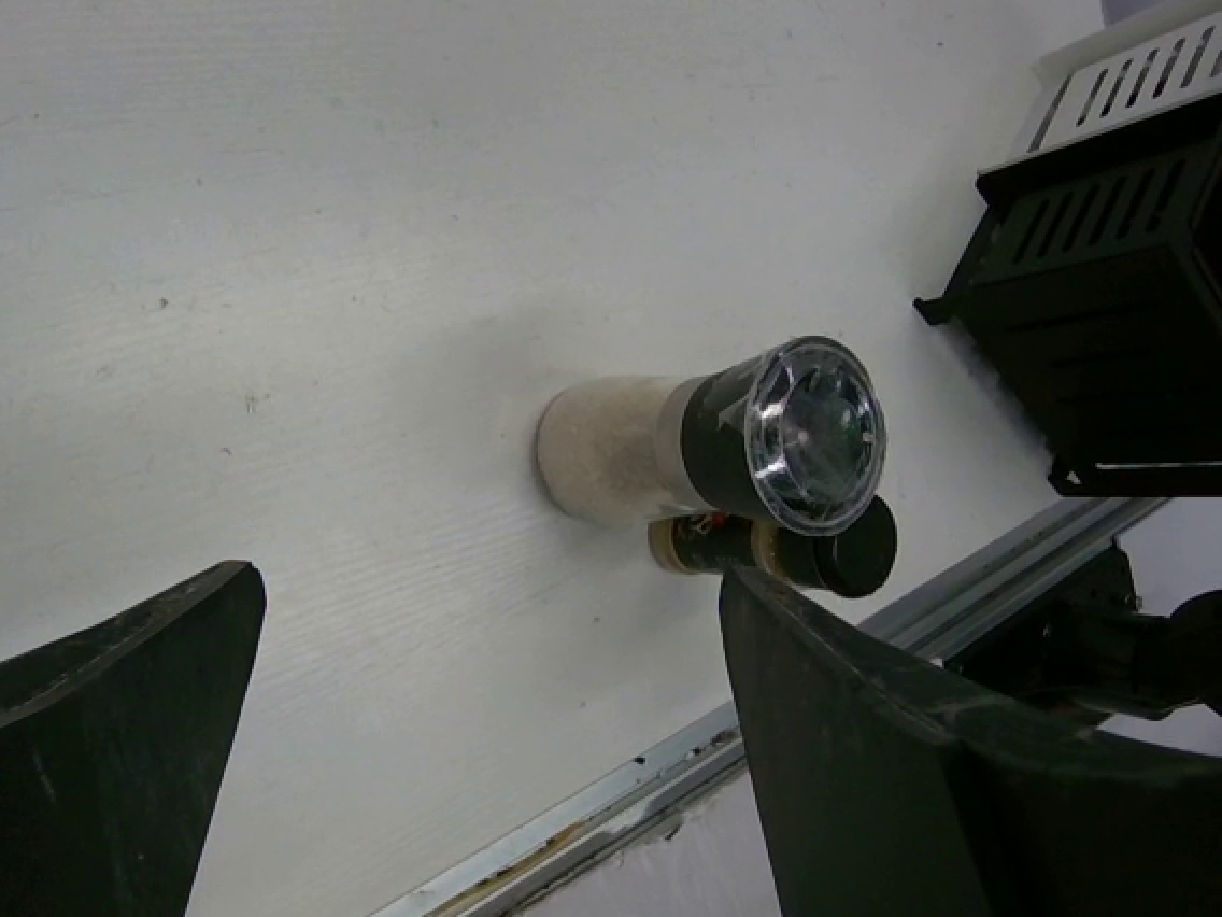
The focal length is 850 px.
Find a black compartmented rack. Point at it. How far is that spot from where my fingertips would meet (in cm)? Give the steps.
Where the fingertips would meet: pixel (486, 583), depth: about 14.9 cm
Black compartmented rack: pixel (1085, 287), depth: about 41.7 cm
Forward = object depth - fingertip depth = 41.7 - 14.9 = 26.8 cm
Right of the fingertips: about 28.9 cm
Down from the fingertips: about -11.7 cm
Distance = sqrt(forward^2 + right^2 + down^2) = sqrt(26.8^2 + 28.9^2 + (-11.7)^2) = 41.1 cm
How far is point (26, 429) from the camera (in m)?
0.274
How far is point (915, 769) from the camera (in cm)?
7.8
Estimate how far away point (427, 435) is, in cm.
34.1
